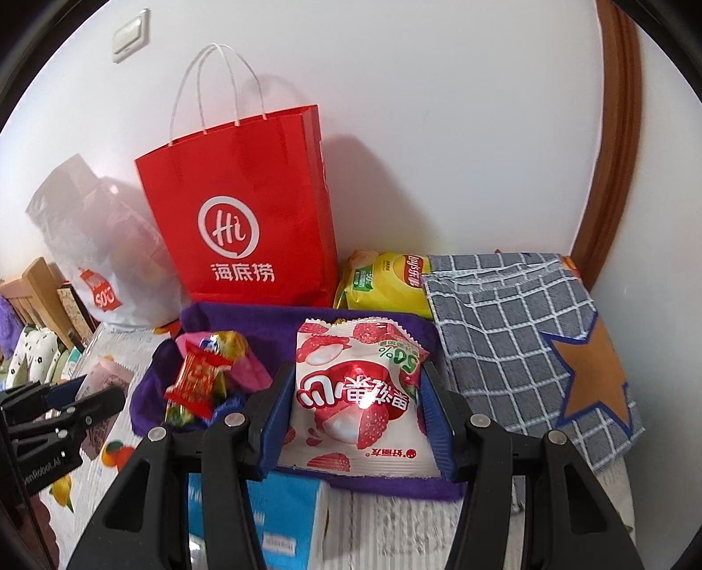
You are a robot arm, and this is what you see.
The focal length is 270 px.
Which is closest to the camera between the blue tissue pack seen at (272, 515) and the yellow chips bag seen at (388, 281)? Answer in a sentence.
Of the yellow chips bag seen at (388, 281) and the blue tissue pack seen at (272, 515), the one nearer the lens is the blue tissue pack.
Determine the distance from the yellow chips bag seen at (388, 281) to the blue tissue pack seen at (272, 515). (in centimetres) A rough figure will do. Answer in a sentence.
In the real scene, the yellow chips bag seen at (388, 281) and the blue tissue pack seen at (272, 515) are separated by 31 cm, point to point.
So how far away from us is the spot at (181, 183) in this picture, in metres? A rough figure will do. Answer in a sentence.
The range from the camera to the spot at (181, 183) is 0.25 m.
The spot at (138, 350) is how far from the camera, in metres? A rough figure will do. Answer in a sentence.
Measured from the camera, the spot at (138, 350) is 0.34 m away.
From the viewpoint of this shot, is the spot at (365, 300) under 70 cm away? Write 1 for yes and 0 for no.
1
